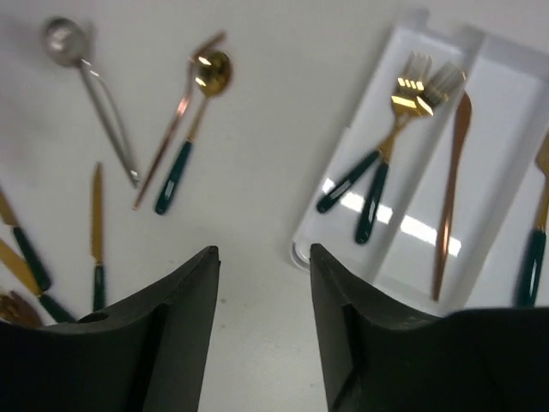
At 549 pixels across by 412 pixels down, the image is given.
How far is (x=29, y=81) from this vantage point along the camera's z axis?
1.299ft

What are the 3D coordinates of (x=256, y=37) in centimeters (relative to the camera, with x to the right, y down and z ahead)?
(-2.1, -18.7, 36.9)

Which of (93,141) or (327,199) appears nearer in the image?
(327,199)

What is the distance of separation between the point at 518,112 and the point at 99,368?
404 mm

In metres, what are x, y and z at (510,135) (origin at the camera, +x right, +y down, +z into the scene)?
(0.231, -0.072, 0.330)

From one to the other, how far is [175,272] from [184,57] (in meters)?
0.336

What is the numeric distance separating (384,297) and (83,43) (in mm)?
437

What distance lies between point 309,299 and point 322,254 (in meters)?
0.233

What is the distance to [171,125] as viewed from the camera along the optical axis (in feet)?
1.225

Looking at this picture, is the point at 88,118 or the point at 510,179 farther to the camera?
the point at 88,118

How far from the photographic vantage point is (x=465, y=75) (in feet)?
1.103

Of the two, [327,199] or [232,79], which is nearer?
[327,199]

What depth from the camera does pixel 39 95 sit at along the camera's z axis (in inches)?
15.48

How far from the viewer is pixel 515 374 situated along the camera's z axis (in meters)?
0.030

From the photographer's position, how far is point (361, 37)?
14.03 inches

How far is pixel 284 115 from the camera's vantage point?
361 millimetres

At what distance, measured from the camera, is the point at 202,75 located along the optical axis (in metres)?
0.358
